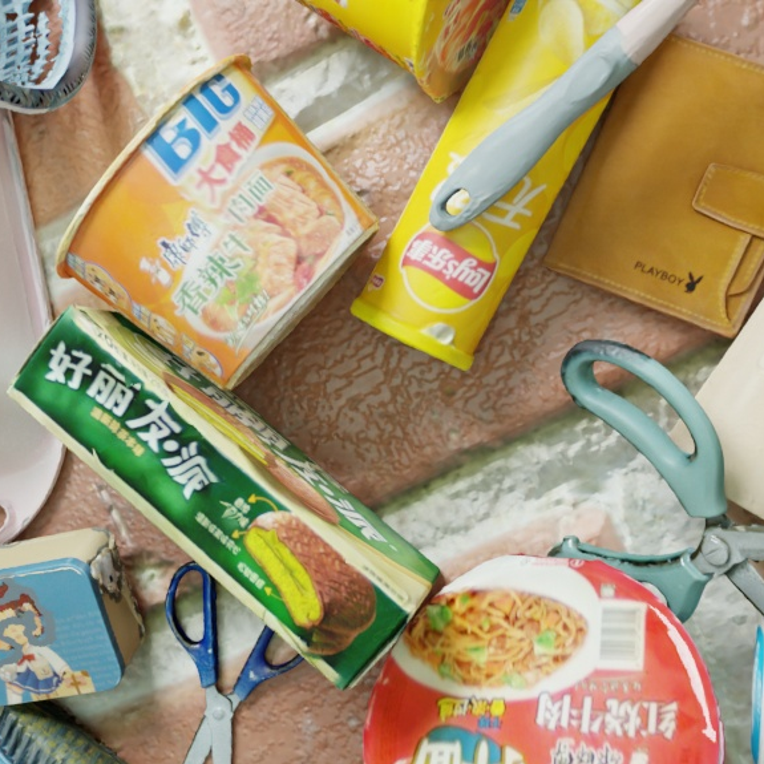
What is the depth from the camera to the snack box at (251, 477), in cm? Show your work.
Edge pixels: (47, 332), (401, 634)
Actual span across the line of sight ~ 25.4 cm
Span in pixels = sqrt((401 - 47)**2 + (634 - 332)**2) = 465 px
Focal length ~ 1220 px
Depth = focal length * actual span / span in pixels = 1220 * 25.4 / 465 = 66.6 cm
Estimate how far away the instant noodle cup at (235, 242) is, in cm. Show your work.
Edge pixels: (251, 65), (60, 277)
Actual span across the line of sight ~ 15.0 cm
Span in pixels = sqrt((251 - 60)**2 + (277 - 65)**2) = 285 px
Depth = focal length * actual span / span in pixels = 1220 * 15.0 / 285 = 64.2 cm
